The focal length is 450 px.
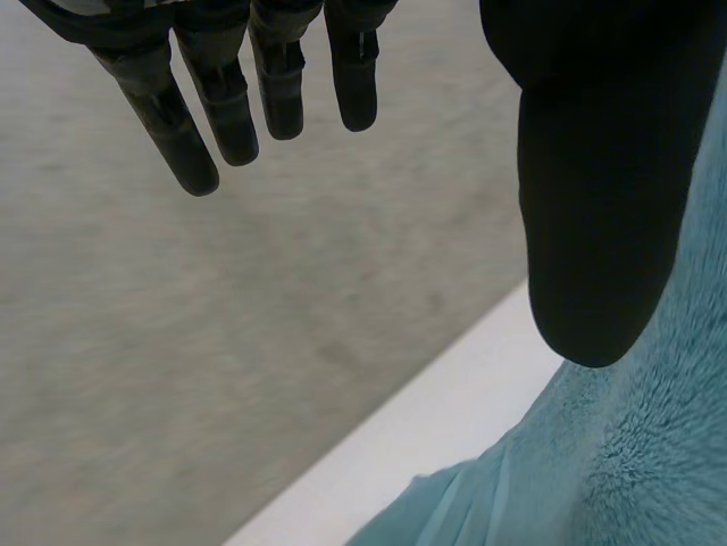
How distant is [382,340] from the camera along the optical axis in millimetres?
657

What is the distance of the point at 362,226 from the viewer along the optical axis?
666 millimetres

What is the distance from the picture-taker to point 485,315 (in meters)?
0.73

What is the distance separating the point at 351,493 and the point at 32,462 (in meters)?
0.35

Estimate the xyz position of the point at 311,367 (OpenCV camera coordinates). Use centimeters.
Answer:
(-7.2, 12.5, 61.0)

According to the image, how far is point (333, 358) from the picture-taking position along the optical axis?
62.4 centimetres

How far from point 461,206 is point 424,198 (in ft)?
0.24

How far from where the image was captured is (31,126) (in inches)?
20.21

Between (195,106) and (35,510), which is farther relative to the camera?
(195,106)

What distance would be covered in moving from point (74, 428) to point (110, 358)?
3.24 inches

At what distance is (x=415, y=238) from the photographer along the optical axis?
700mm

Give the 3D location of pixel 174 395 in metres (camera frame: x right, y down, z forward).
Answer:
(-0.231, 0.144, 0.540)

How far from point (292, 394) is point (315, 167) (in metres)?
0.32

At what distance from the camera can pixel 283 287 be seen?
0.61 m

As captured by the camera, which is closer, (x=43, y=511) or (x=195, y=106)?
(x=43, y=511)

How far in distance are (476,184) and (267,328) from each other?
1.398 ft

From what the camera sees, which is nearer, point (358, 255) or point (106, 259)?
point (106, 259)

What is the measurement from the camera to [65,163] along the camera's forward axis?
0.52m

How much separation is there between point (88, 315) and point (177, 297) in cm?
9.9

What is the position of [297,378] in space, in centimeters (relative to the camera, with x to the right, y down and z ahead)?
(-9.1, 13.7, 60.1)

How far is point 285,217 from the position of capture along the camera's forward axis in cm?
62.1
